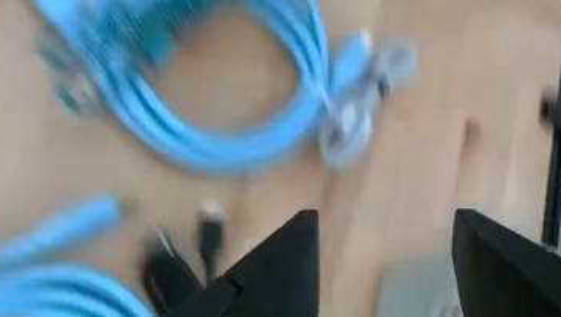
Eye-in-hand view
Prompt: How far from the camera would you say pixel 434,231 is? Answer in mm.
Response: The camera is 328 mm from pixel 434,231.

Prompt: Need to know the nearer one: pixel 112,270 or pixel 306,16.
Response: Pixel 112,270.

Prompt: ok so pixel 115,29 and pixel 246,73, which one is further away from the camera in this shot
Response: Pixel 246,73, it's more distant.

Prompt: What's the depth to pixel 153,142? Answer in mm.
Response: I'd estimate 255 mm.

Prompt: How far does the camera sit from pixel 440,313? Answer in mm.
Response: Its depth is about 243 mm.

